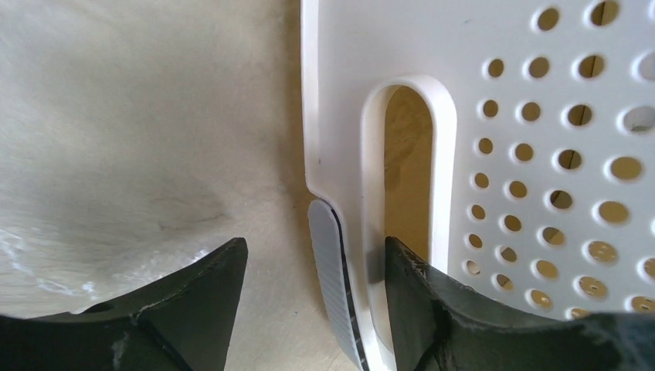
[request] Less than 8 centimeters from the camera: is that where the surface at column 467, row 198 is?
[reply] No.
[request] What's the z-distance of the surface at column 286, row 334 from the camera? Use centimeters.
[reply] Looks like 20.1 centimeters.
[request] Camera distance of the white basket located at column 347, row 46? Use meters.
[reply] Maybe 0.130 meters.
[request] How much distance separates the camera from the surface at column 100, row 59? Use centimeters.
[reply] Somewhere near 11.5 centimeters.
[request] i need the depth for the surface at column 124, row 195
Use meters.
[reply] Roughly 0.132 meters from the viewpoint.
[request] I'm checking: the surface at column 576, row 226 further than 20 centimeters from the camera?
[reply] No.
